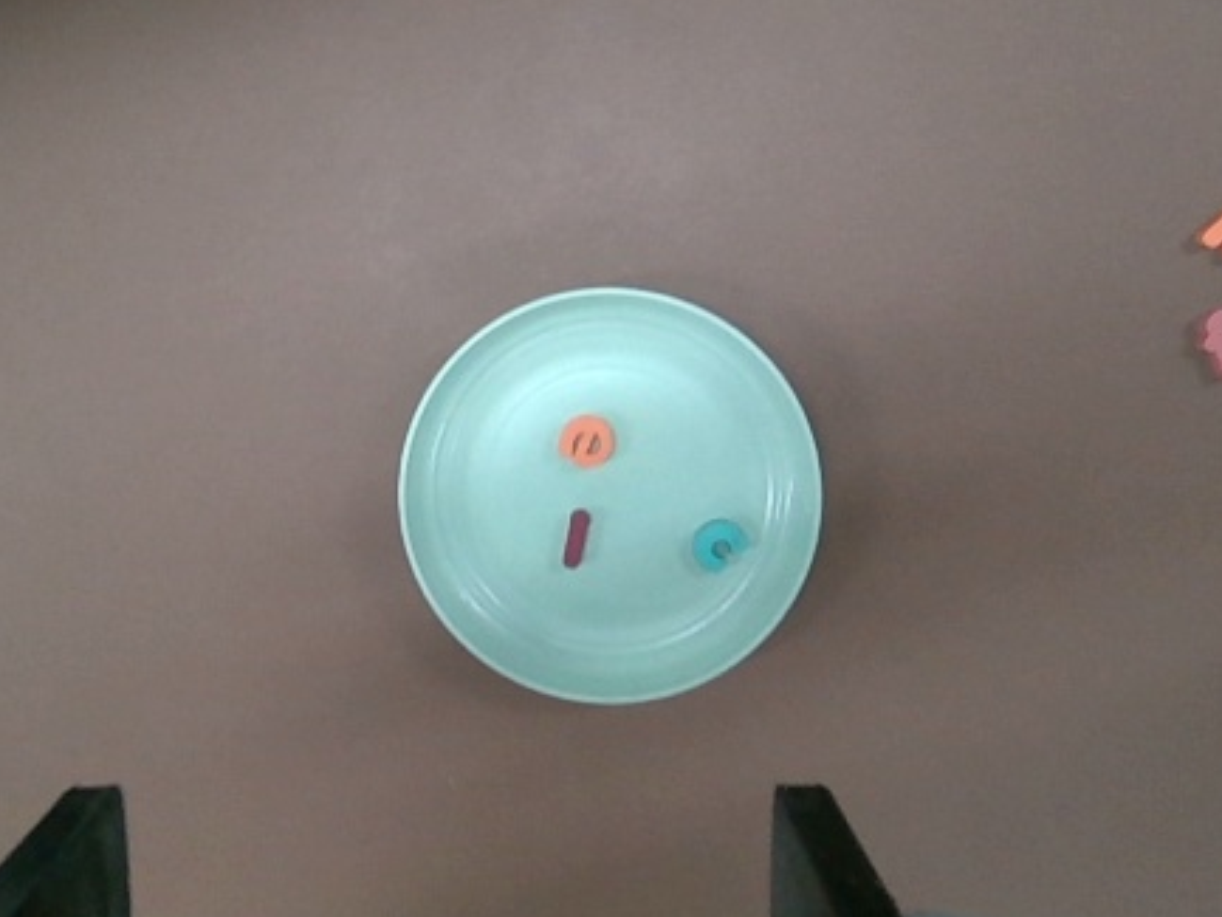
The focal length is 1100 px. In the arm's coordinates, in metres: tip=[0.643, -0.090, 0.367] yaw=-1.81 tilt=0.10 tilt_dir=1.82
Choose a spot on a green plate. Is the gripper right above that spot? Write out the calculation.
Green plate: at (687, 523)
Going straight down, the gripper lands at: (569, 422)
Gap right in the picture ≈ 0.056 m
Gap up in the picture ≈ -0.050 m
Picture right, in the arm's axes = (cos(yaw), sin(yaw)) = (cos(-1.81), sin(-1.81)) = (-0.237, -0.972)
Picture up, in the arm's axes = (-sin(yaw), cos(yaw)) = (0.972, -0.237)
Move = gap right · picture right + gap up · picture up = 0.056 · (-0.237, -0.972) + (-0.050) · (0.972, -0.237) = (-0.062, -0.043) m
Goal = tip + move = (0.643, -0.090) + (-0.062, -0.043) = (0.581, -0.133) m
Distance to move = √((-0.062)² + (-0.043)²) = 0.075 m
Lined up (within 0.02 m)? 0.075 ≥ 0.02, so no
